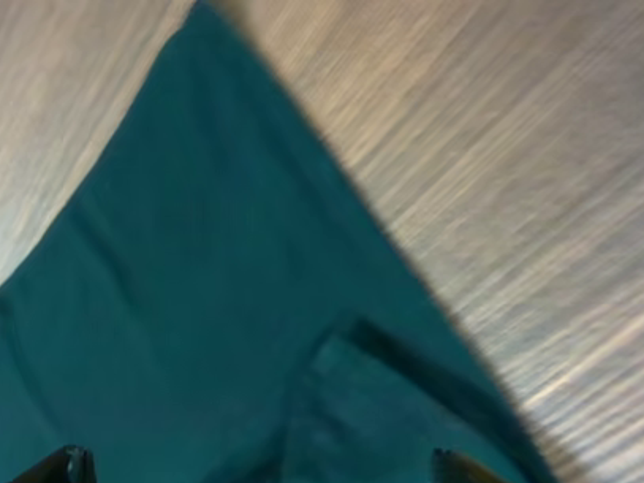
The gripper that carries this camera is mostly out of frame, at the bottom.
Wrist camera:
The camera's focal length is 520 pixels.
(1) What about the dark cloth at pixel (211, 339), within 10 centimetres of the jaw tips?
A: No
B: Yes
Solution: A: No
